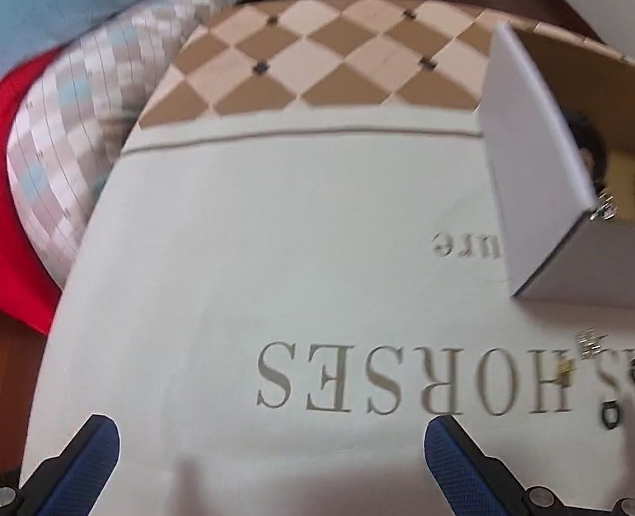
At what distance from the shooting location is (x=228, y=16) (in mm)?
306

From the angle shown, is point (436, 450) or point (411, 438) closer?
point (436, 450)

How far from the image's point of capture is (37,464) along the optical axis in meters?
0.134

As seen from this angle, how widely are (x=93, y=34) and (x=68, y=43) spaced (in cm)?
2.7

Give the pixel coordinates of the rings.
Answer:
(610, 417)

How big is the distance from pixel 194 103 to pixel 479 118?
0.621ft

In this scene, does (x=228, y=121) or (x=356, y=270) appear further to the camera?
(x=228, y=121)

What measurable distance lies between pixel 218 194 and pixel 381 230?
0.089m

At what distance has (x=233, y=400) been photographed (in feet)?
0.480

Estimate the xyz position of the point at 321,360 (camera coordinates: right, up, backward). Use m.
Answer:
(0.002, -0.042, -0.151)

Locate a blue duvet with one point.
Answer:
(12, 36)

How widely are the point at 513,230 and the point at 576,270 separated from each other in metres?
0.041

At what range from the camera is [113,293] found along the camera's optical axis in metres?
0.177

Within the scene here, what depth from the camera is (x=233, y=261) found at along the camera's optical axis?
0.177 meters

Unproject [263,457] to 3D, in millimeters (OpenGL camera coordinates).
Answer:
(-20, -80, -134)

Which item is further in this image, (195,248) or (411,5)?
(411,5)

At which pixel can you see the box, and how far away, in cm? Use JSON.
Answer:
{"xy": [571, 200], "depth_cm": 10.0}

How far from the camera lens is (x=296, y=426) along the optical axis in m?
0.139

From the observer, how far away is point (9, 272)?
30.0cm

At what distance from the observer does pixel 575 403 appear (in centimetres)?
12.9
